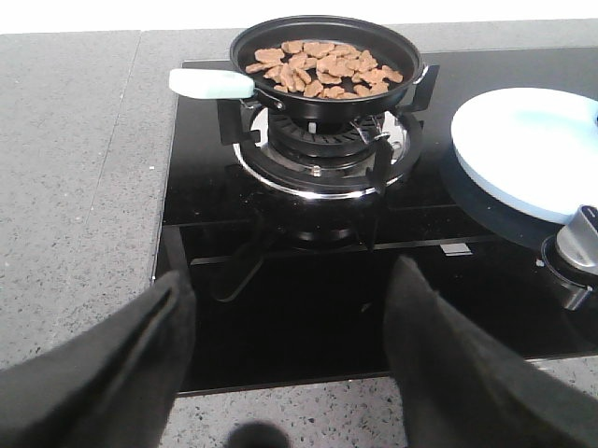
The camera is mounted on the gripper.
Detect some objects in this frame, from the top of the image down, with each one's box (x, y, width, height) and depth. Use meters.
1. black frying pan: [230, 16, 194, 106], 0.433 m
2. brown food piece: [281, 40, 23, 14], 0.448 m
3. brown food piece: [303, 42, 32, 17], 0.441 m
4. black gas stove: [156, 48, 442, 346], 0.339 m
5. brown food piece: [254, 49, 31, 14], 0.437 m
6. brown food piece: [288, 52, 19, 17], 0.425 m
7. brown food piece: [303, 57, 15, 13], 0.423 m
8. brown food piece: [280, 63, 16, 29], 0.405 m
9. brown food piece: [381, 65, 23, 18], 0.412 m
10. brown food piece: [263, 65, 19, 18], 0.406 m
11. brown food piece: [294, 68, 18, 16], 0.399 m
12. brown food piece: [359, 68, 28, 18], 0.405 m
13. brown food piece: [317, 71, 25, 13], 0.403 m
14. brown food piece: [293, 73, 13, 19], 0.391 m
15. brown food piece: [304, 79, 19, 18], 0.390 m
16. brown food piece: [370, 82, 19, 13], 0.389 m
17. brown food piece: [353, 84, 18, 13], 0.391 m
18. brown food piece: [323, 86, 23, 13], 0.383 m
19. white plate: [451, 88, 147, 136], 0.443 m

